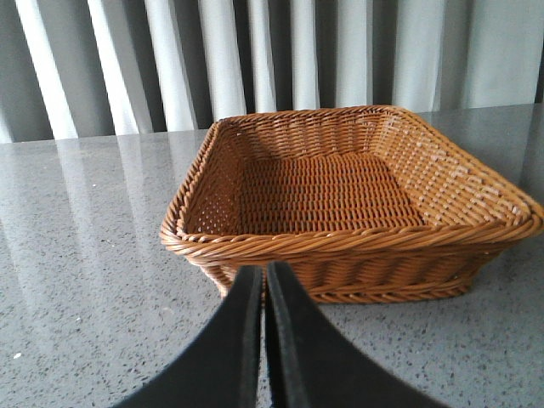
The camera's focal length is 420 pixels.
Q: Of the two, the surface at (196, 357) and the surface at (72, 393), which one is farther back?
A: The surface at (72, 393)
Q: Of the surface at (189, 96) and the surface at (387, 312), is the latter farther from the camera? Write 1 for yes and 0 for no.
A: 0
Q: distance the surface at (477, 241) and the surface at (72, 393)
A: 248 millimeters
